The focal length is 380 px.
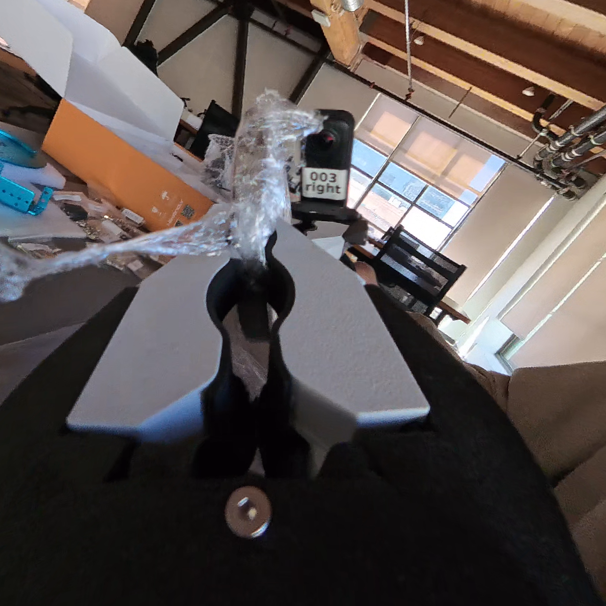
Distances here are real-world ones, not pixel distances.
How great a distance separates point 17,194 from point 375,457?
400 mm

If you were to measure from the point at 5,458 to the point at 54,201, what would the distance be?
1.422 feet

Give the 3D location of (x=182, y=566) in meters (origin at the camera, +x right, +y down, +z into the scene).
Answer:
(-0.015, 0.030, 0.049)

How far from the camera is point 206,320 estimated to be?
8.4 centimetres

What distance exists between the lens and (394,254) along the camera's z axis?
94.03 inches

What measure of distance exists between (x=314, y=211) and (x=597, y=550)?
0.923 ft

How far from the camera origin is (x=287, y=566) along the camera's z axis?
1.98 inches

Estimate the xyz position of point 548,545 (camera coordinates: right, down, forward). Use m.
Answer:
(0.031, 0.031, 0.060)

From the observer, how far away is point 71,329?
10.35 inches

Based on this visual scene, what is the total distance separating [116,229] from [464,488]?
441 mm

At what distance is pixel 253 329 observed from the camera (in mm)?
126

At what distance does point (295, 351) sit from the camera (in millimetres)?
80

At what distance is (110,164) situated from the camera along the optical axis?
483mm

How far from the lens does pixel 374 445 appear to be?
6.8 centimetres

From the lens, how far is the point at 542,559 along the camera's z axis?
5.8cm

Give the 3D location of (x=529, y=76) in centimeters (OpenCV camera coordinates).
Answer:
(245.3, -252.7, 416.3)
